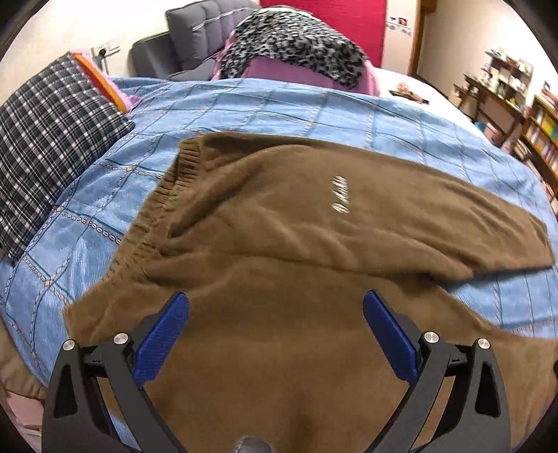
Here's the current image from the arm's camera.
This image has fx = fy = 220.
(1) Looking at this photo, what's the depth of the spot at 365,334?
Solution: Its depth is about 17.2 centimetres.
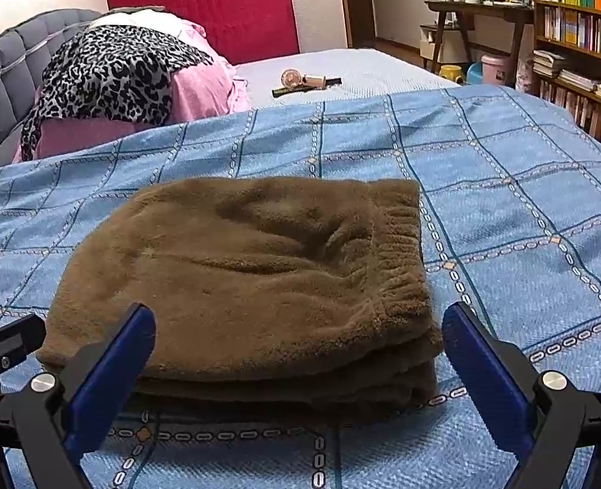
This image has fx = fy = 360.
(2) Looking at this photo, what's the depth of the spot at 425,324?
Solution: Its depth is about 19.3 centimetres.
